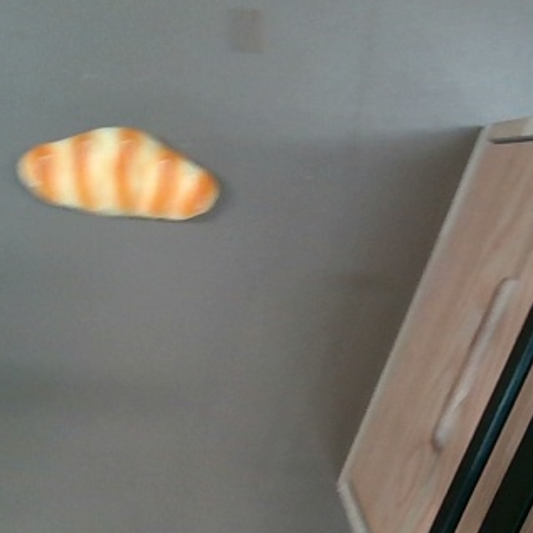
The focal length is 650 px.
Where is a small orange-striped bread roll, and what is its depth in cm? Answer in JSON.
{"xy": [108, 171], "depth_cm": 45.4}
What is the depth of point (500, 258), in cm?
41.9
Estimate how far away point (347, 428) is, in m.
0.580
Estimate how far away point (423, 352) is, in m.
0.493
